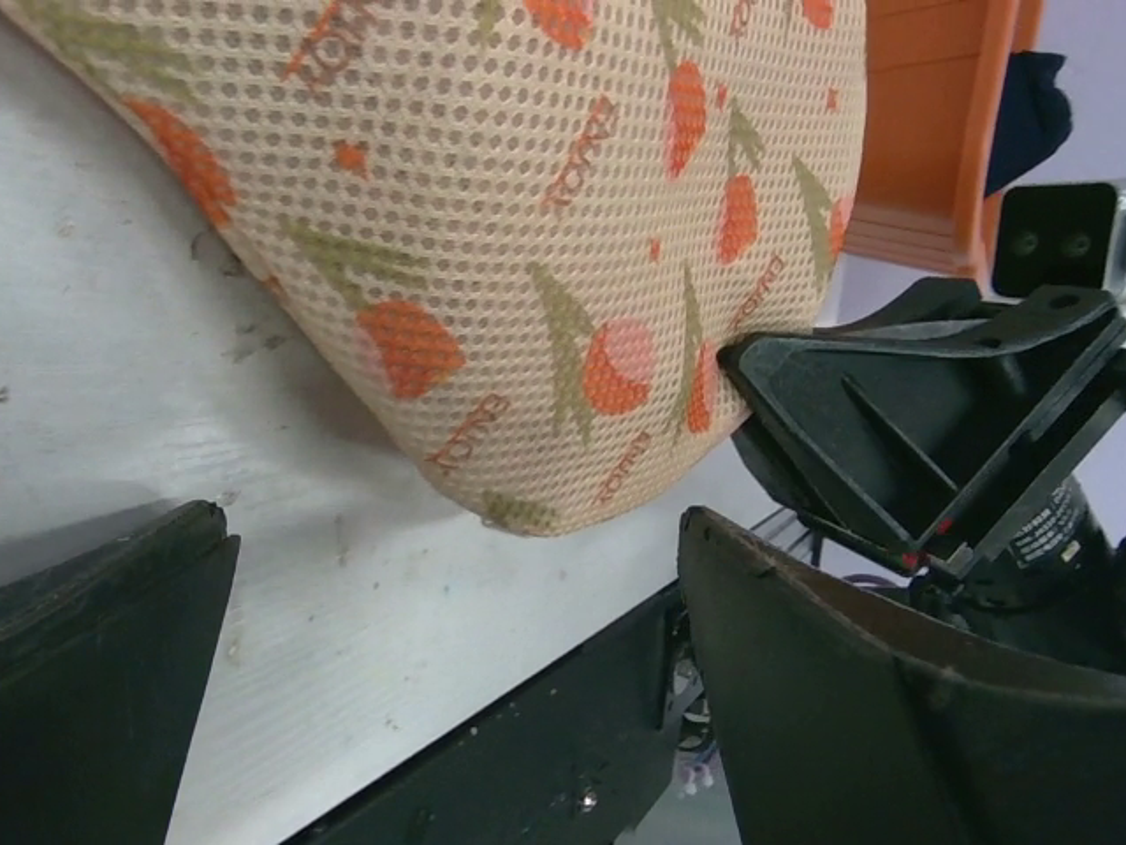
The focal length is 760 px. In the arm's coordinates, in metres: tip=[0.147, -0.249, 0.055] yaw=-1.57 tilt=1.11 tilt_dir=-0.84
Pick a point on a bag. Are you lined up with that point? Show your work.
Bag: pixel (528, 212)
Spot straight below the gripper: (288, 478)
Error right in the image ~ 0.002 m
Error up in the image ~ 0.057 m
Image right, in the arm's axes = (cos(yaw), sin(yaw)) = (cos(-1.57), sin(-1.57)) = (0.001, -1.000)
Image up, in the arm's axes = (-sin(yaw), cos(yaw)) = (1.000, 0.001)
Move = error right * image right + error up * image up = 0.002 * (0.001, -1.000) + 0.057 * (1.000, 0.001) = (0.057, -0.002) m
Goal = tip + move = (0.147, -0.249) + (0.057, -0.002) = (0.204, -0.251) m
Length of the move = sqrt(0.057**2 + (-0.002)**2) = 0.057 m
Lined up (within 0.02 m)? 0.057 >= 0.02, so no
